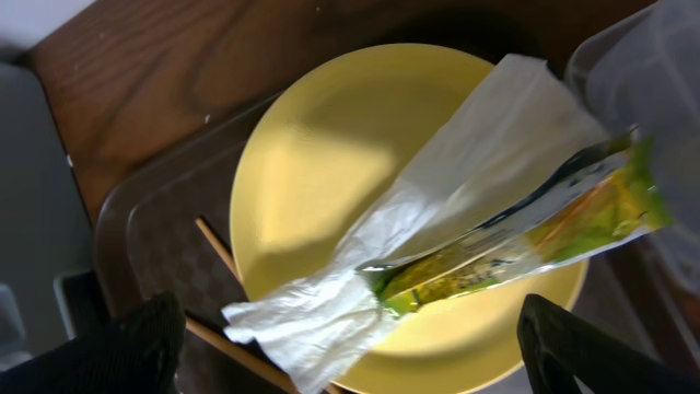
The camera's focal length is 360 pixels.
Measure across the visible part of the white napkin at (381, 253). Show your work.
True size ≈ 19.3 cm
Opposite edges: (268, 355), (566, 89)
Size in the image = √((566 − 268)² + (355 − 89)²) = 399 px
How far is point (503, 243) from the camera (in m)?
0.159
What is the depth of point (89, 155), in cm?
26.1
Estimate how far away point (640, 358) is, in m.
0.062
